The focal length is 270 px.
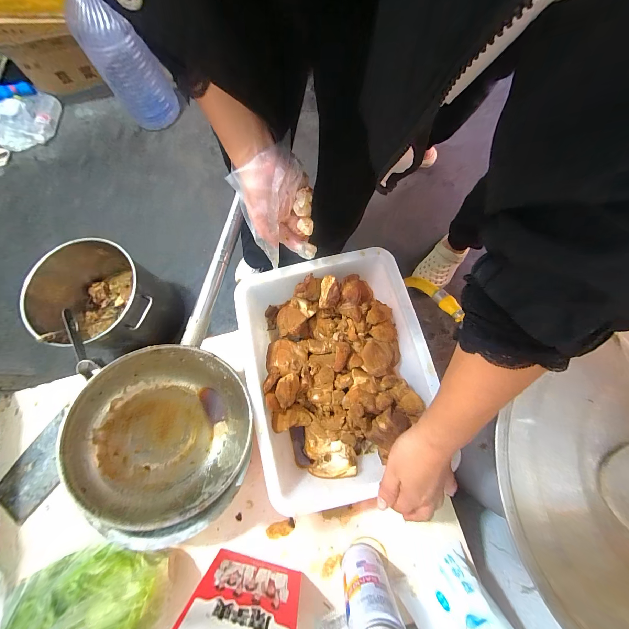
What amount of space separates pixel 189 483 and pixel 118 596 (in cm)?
12.8

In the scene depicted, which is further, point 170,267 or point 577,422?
point 170,267

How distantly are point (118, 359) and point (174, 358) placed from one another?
0.072m

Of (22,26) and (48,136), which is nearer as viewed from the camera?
(22,26)

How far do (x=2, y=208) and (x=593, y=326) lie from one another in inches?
74.37

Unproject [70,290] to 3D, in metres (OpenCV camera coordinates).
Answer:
(-0.795, -0.077, 0.870)

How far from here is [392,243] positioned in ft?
3.907

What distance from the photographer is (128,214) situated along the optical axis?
113.1 centimetres

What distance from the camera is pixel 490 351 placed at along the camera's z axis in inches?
8.08

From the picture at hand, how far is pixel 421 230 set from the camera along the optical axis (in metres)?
1.153

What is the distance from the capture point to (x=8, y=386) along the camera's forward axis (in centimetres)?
46.3

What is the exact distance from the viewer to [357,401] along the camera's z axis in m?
0.371

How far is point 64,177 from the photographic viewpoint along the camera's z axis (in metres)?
1.179

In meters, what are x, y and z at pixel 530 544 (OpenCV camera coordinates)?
(0.186, 0.198, 0.230)

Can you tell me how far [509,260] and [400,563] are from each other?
0.446 metres

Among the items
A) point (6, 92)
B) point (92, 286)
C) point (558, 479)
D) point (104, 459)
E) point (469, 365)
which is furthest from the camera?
point (6, 92)

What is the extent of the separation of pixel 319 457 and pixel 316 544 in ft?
0.406

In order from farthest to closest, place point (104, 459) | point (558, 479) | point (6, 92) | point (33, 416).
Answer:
point (6, 92)
point (33, 416)
point (104, 459)
point (558, 479)

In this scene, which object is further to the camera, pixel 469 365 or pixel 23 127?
pixel 23 127

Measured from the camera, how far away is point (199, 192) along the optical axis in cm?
117.1

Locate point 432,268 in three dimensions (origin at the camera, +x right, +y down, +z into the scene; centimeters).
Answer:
(43.5, -16.9, 98.4)

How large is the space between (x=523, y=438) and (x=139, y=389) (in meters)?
0.461

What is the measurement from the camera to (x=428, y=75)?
14.5 cm
